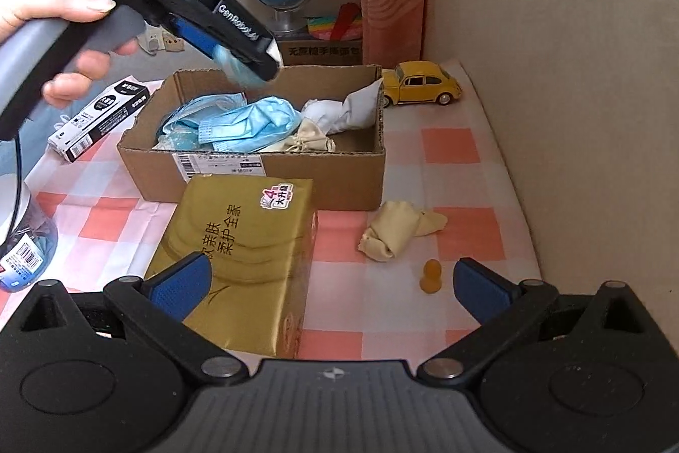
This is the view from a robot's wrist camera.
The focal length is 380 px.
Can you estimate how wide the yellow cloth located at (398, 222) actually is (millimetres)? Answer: 34 mm.
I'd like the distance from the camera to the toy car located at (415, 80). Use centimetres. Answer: 41.8 cm.
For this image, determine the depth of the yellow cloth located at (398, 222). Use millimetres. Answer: 266 mm.
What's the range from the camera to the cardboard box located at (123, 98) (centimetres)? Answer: 45.9 cm.
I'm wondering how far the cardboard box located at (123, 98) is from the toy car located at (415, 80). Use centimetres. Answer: 38.7 cm.
